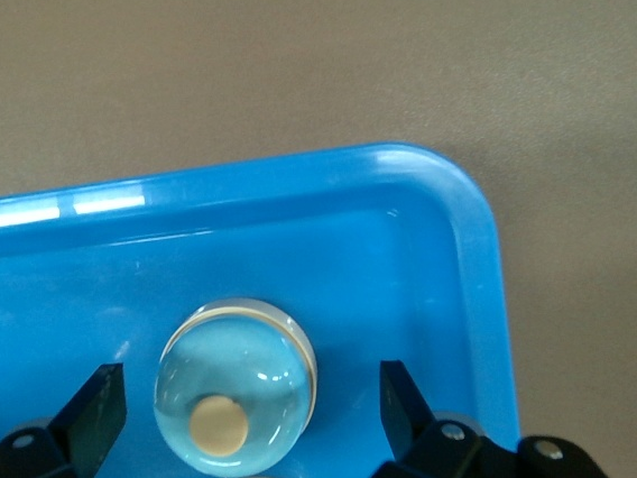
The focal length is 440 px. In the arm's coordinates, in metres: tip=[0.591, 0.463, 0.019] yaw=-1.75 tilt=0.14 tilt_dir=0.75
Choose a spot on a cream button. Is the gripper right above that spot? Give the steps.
Cream button: pixel (219, 426)
Going straight down, the gripper lands at: (252, 369)
Offset right in the image: about -0.007 m
Offset up in the image: about -0.008 m
Image right, in the arm's axes = (cos(yaw), sin(yaw)) = (cos(-1.75), sin(-1.75)) = (-0.178, -0.984)
Image up, in the arm's axes = (-sin(yaw), cos(yaw)) = (0.984, -0.178)
Move = offset right * image right + offset up * image up = -0.007 * (-0.178, -0.984) + (-0.008) * (0.984, -0.178) = (-0.007, 0.008) m
Target = tip + move = (0.591, 0.463) + (-0.007, 0.008) = (0.584, 0.471) m
Distance to move = sqrt((-0.007)^2 + 0.008^2) = 0.011 m
Lined up (within 0.02 m)? 0.011 < 0.02, so yes
